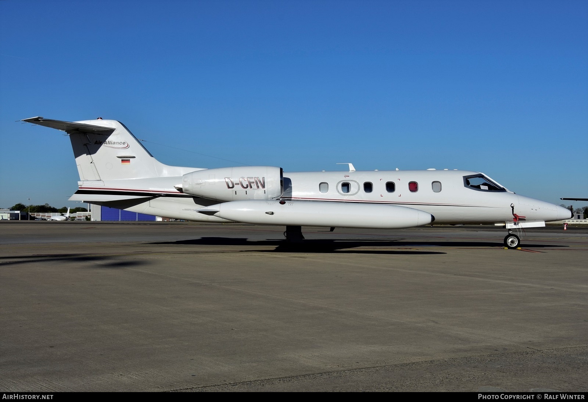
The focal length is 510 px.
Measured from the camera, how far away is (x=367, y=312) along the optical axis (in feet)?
25.7

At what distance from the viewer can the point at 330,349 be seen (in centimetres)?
570

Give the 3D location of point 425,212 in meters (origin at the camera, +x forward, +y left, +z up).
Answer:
(18.06, -4.71, -0.42)

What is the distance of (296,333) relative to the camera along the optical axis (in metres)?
6.48

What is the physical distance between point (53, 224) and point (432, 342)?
53.7 meters

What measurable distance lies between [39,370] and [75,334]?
1.44 metres

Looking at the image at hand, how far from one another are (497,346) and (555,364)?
31.1 inches

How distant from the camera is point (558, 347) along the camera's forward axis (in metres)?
5.80

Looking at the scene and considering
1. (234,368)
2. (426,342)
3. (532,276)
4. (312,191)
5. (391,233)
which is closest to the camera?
(234,368)

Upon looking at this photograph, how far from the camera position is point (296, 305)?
330 inches

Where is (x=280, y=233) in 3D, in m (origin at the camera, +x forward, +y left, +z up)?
(35.16, 0.96, -2.28)

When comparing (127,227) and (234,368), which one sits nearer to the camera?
(234,368)

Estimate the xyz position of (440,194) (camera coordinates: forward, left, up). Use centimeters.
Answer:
(2000, -581, 28)

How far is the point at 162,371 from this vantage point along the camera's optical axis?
4.85 m

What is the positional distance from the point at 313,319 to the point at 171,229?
37.0 meters

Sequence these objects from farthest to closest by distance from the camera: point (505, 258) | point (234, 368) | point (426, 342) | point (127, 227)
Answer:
point (127, 227), point (505, 258), point (426, 342), point (234, 368)

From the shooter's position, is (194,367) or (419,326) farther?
(419,326)

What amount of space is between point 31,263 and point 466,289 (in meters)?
11.5

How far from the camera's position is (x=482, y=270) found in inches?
522

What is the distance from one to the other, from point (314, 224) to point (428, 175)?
5631 millimetres

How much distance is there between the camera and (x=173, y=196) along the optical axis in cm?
2009

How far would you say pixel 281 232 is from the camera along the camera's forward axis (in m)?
36.9

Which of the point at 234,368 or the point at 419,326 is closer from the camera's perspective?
the point at 234,368
